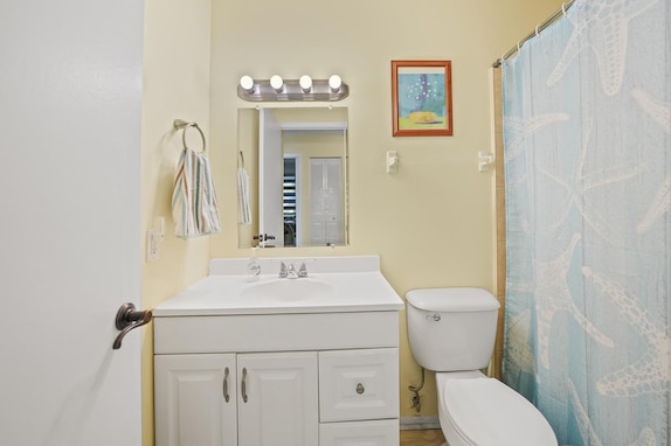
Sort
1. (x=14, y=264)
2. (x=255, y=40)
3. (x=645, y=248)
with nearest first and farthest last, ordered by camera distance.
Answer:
(x=14, y=264) < (x=645, y=248) < (x=255, y=40)

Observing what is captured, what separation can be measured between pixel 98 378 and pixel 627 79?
5.32 ft

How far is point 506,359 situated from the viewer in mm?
1636

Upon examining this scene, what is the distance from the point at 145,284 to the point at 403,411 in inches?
57.4

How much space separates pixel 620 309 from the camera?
1.02 metres

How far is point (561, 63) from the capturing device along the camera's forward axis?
48.5 inches

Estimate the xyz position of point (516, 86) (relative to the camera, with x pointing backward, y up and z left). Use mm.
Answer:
(-1536, 681, -900)

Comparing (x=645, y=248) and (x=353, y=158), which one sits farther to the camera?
(x=353, y=158)

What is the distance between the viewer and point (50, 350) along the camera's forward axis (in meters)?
0.48

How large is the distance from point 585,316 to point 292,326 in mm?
1079

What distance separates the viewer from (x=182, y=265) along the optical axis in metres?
1.33

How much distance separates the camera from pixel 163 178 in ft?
3.86

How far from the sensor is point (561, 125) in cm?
124

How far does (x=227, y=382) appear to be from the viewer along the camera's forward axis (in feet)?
3.57

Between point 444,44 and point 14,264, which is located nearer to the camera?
point 14,264

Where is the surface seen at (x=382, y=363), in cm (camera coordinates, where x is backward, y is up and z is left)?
(-112, -51, -17)

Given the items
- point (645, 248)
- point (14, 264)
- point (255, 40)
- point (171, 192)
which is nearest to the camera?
point (14, 264)

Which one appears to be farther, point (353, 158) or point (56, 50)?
point (353, 158)

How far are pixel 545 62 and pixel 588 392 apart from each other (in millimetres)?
1320

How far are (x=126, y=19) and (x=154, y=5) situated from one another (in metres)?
0.61

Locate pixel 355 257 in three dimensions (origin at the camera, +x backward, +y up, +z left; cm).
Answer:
(-166, -19, -11)

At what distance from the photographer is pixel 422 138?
170 cm

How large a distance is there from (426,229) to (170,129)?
1.34 m
